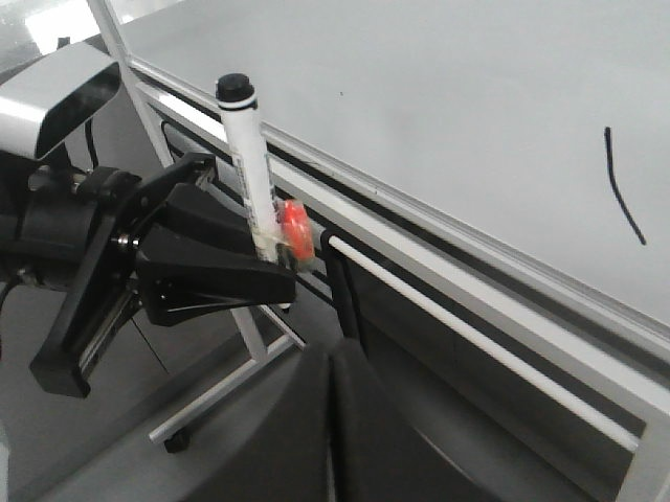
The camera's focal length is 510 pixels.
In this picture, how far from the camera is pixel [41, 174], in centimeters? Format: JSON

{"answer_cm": 25.1}

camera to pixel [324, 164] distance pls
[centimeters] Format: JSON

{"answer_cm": 42.6}

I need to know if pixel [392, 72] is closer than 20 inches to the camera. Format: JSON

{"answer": true}

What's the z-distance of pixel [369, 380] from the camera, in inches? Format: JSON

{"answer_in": 3.6}

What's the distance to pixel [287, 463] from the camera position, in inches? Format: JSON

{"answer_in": 2.7}

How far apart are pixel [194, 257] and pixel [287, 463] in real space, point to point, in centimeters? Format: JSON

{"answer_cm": 17.1}

